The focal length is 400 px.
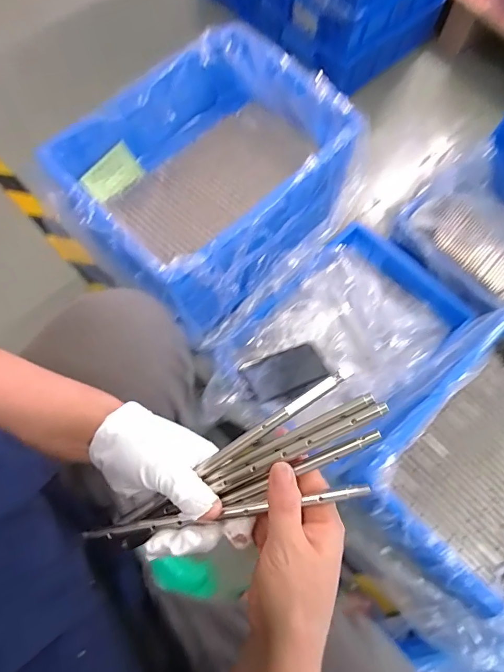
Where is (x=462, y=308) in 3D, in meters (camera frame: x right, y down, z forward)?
(0.399, -0.048, 0.738)

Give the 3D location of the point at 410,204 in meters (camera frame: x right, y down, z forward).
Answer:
(0.331, -0.268, 0.829)

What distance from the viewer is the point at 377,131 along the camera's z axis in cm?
107.3

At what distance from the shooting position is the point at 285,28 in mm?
1010

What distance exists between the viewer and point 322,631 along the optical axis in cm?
22.6

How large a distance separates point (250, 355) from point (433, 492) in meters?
0.371

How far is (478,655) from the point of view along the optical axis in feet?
1.503

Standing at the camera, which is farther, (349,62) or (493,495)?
(349,62)

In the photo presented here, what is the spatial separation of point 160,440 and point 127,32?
153.3 centimetres

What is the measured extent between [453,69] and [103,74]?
118.2 cm

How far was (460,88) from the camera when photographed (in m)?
1.171

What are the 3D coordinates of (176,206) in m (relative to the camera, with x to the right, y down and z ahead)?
(-0.123, -0.210, 0.668)

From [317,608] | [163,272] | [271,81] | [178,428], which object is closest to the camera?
[317,608]

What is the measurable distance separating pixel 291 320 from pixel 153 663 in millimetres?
579

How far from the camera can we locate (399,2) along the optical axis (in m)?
0.963

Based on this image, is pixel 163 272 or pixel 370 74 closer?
pixel 163 272

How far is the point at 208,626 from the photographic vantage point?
0.386 meters

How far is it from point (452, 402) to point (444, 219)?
397mm

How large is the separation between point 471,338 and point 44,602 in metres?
0.641

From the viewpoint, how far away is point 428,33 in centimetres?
112.9

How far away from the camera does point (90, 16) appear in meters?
1.273

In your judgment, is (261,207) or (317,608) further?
(261,207)

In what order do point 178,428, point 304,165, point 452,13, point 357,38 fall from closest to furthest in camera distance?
point 178,428, point 304,165, point 357,38, point 452,13
